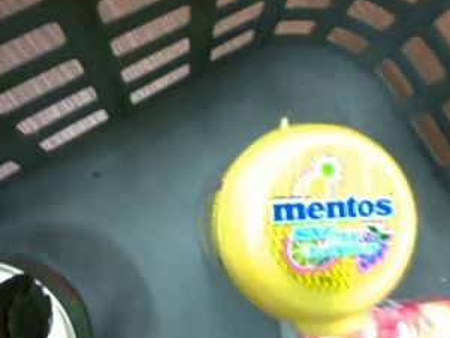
After turning this image 90 degrees to the right, is the pale yellow container at (314, 210) in the bottom or top half?
bottom
If the pale yellow container at (314, 210) gets towed away from the middle of the image, which side goes first, right or left?
right
